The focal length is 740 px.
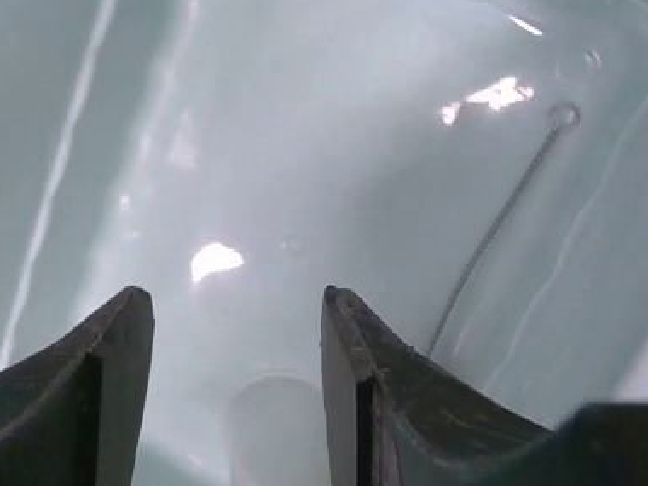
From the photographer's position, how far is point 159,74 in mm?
301

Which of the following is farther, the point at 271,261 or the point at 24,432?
the point at 271,261

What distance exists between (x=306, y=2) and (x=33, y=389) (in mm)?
220

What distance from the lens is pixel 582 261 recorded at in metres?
0.271

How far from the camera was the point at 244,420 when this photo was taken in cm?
32.6

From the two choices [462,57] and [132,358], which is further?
[462,57]

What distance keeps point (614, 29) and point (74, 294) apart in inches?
9.59

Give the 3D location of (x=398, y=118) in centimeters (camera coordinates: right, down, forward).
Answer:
(2.7, -4.7, 27.8)

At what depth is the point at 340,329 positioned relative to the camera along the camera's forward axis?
118 mm

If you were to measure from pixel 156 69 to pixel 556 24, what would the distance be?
0.156 meters

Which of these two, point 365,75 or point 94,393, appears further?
point 365,75

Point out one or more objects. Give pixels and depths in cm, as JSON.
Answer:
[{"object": "white scoop", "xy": [271, 457], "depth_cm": 32.5}, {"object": "thin brush", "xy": [502, 219], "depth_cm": 27.2}]

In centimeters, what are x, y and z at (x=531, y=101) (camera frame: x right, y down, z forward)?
(7.2, -5.0, 26.3)

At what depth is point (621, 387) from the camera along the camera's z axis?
0.441 feet

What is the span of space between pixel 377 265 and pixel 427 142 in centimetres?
5.2

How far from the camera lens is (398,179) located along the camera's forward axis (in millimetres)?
283

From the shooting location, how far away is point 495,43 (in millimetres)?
262

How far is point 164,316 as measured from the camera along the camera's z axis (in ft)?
1.071
